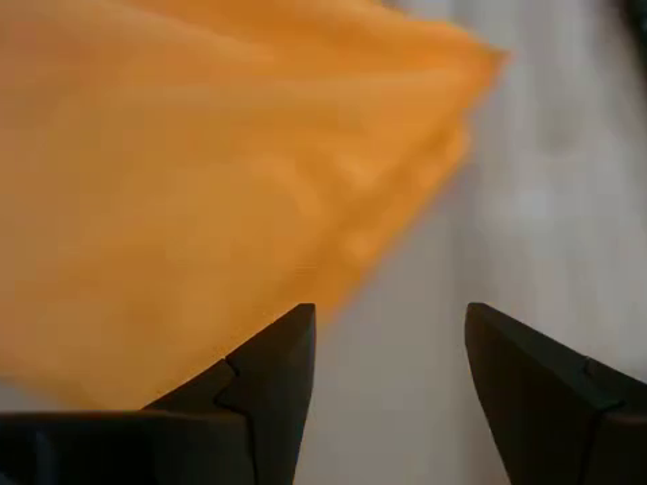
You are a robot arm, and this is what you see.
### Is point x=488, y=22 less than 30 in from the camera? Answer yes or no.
Yes

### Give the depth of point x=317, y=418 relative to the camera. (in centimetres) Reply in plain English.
Seen from the camera, point x=317, y=418 lies at a depth of 17.5 cm.

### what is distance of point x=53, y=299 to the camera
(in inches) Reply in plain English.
From the viewpoint of this photo, point x=53, y=299 is 6.0 in away.

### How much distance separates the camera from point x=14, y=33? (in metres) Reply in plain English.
The distance from the camera to point x=14, y=33 is 0.177 m.

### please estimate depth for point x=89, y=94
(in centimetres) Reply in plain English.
The z-distance from the camera to point x=89, y=94 is 17.5 cm.

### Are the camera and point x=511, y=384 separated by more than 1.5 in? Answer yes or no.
Yes

